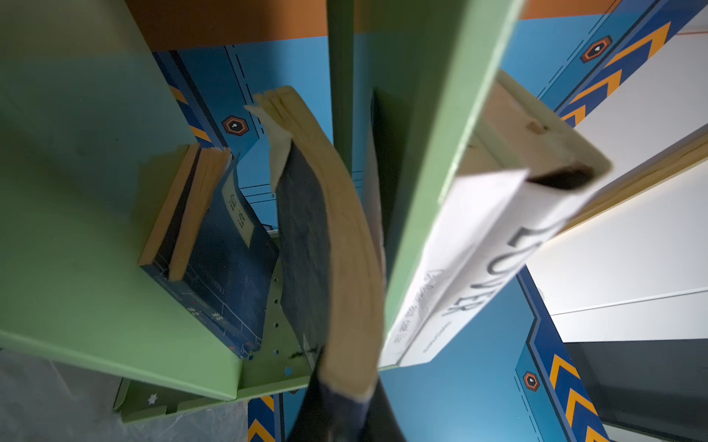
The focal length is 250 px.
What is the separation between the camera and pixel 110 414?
255 mm

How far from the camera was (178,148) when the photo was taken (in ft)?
0.708

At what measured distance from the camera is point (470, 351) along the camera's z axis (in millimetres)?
744

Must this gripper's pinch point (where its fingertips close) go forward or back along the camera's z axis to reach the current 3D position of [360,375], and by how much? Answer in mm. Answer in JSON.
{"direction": "back", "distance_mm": 35}

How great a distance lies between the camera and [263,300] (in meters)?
0.320

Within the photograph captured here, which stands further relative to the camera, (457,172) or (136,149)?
(136,149)

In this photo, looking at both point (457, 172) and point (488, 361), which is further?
point (488, 361)

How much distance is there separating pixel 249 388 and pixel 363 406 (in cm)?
27.1

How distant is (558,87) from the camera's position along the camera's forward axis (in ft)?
1.717

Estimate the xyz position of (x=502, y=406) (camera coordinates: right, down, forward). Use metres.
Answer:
(0.440, 0.495, 0.690)

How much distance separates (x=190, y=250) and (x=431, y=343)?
20.9cm

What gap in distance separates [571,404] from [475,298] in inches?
35.74

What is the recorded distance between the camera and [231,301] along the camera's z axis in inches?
9.15

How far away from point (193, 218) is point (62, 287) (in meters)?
0.084

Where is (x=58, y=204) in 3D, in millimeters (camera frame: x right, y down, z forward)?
(-127, -5, 110)

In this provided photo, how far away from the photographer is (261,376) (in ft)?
0.934

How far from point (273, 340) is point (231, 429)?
372mm

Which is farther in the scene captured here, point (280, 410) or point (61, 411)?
point (280, 410)

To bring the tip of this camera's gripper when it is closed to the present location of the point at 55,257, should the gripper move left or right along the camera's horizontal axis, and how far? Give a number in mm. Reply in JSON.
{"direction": "left", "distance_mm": 123}

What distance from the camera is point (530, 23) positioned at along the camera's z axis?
396 millimetres

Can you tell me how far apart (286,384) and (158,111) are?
0.902 ft

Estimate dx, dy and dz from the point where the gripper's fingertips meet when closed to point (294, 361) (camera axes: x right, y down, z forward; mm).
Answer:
(-59, 110, 199)

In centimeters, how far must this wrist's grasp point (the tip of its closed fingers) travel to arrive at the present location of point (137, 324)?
13.1

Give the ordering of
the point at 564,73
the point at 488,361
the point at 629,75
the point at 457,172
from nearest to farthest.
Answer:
the point at 457,172 < the point at 564,73 < the point at 629,75 < the point at 488,361

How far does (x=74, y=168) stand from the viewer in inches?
4.69

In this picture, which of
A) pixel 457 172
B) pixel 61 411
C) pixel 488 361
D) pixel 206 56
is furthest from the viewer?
pixel 488 361

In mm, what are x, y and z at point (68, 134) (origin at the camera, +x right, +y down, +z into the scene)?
(-132, -37, 119)
